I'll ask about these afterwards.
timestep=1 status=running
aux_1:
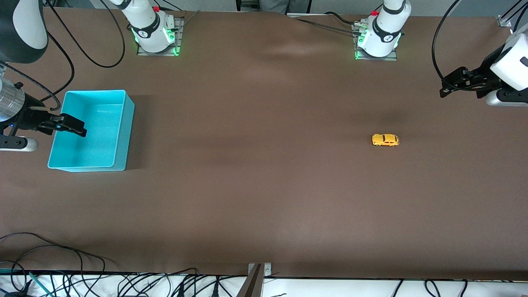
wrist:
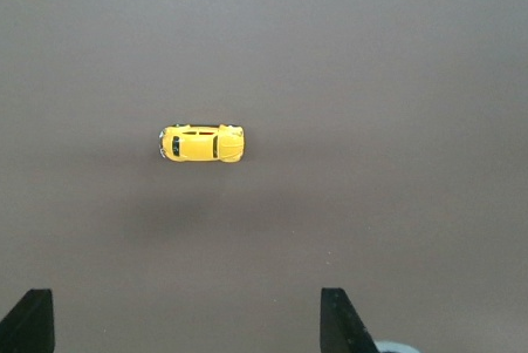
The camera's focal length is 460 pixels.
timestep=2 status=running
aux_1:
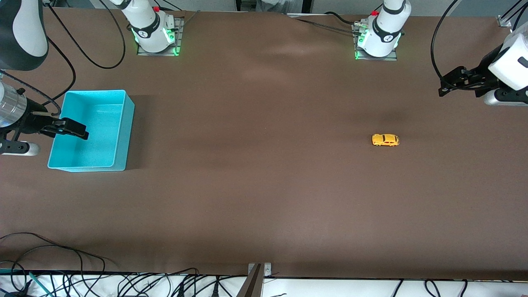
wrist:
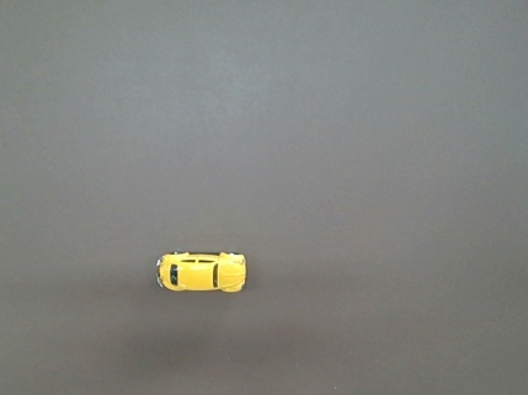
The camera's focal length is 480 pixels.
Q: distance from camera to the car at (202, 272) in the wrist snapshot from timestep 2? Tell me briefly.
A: Roughly 56.9cm.
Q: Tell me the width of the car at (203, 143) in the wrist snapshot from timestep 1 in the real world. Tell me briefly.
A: I'd say 4.5cm.
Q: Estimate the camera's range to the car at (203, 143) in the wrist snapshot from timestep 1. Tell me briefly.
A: Roughly 57.2cm.
